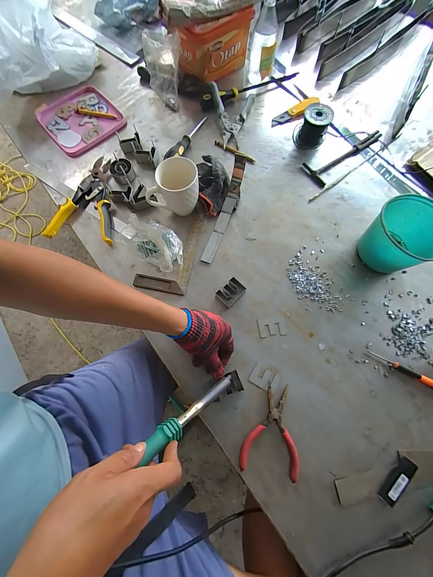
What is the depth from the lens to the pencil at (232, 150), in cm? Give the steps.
Edges: (214, 142), (255, 162)
Physical span across the line of sight: about 11.6 cm
Span in pixels = sqrt((255 - 214)^2 + (162 - 142)^2) = 46 px
Focal length: about 230 px
Distance = focal length * physical span / span in pixels = 230 * 11.6 / 46 = 58.0 cm
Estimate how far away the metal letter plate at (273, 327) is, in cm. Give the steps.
Edges: (258, 328), (285, 328)
Physical span across the line of sight: about 5.6 cm
Span in pixels = 285 - 258 = 27 px
Distance = focal length * physical span / span in pixels = 230 * 5.6 / 27 = 47.7 cm
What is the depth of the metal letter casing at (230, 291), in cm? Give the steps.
Edges: (221, 301), (240, 282)
Physical span across the line of sight: about 5.6 cm
Span in pixels = sqrt((240 - 221)^2 + (301 - 282)^2) = 27 px
Distance = focal length * physical span / span in pixels = 230 * 5.6 / 27 = 47.7 cm
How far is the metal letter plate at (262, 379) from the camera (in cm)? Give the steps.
Edges: (252, 370), (279, 384)
Physical span across the line of sight: about 5.8 cm
Span in pixels = sqrt((279 - 252)^2 + (384 - 370)^2) = 30 px
Distance = focal length * physical span / span in pixels = 230 * 5.8 / 30 = 44.5 cm
